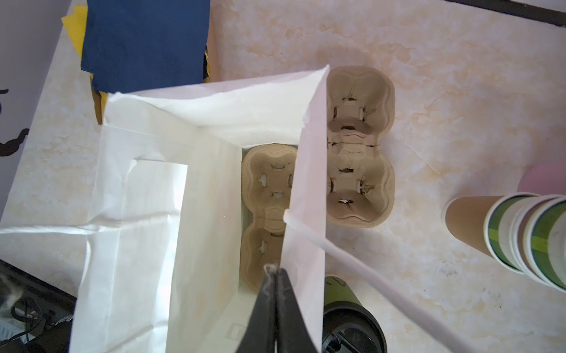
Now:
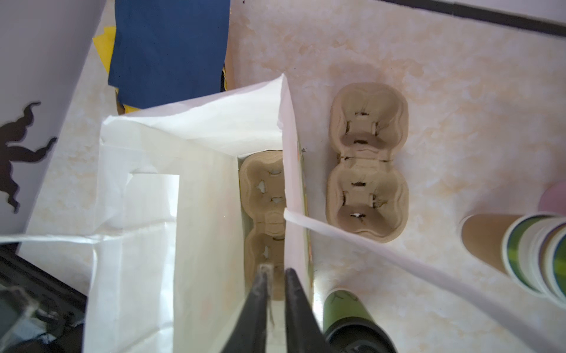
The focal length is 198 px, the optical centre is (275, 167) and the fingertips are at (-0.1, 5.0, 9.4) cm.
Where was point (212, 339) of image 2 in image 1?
[204, 335]
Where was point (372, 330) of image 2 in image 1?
[360, 313]
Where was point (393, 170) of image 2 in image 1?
[379, 155]
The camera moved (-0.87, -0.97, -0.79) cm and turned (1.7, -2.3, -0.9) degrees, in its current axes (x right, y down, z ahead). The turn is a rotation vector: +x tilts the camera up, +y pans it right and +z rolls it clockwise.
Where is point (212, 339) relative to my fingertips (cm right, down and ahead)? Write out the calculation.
Match in image 1: (204, 335)
Lens distortion: small
Without the rotation = (204, 335) rotated by (-1.7, 2.3, 0.9) degrees = (208, 342)
Disparity in x = 208 - 212 = -4 px, too small to triangulate
Depth ≈ 19.6 cm
Right of the camera ≈ -6.2 cm
Down from the camera ≈ 16.1 cm
From the fingertips = (right, down, depth) - fingertips = (-6.2, 16.1, 19.6) - (-0.1, 5.0, 9.4) = (-6.1, 11.1, 10.2) cm
Would the fingertips close on that exact spot? no
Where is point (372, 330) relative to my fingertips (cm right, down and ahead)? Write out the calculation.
Match in image 1: (360, 313)
Lens distortion: small
Without the rotation = (360, 313) rotated by (-1.7, 2.3, 0.9) degrees = (369, 327)
Disparity in x = 369 - 372 = -3 px, too small to triangulate
Depth ≈ 22.6 cm
Right of the camera ≈ 11.2 cm
Down from the camera ≈ 17.5 cm
From the fingertips = (right, down, depth) - fingertips = (11.2, 17.5, 22.6) - (-0.1, 5.0, 9.4) = (11.3, 12.5, 13.2) cm
Would the fingertips close on that exact spot? no
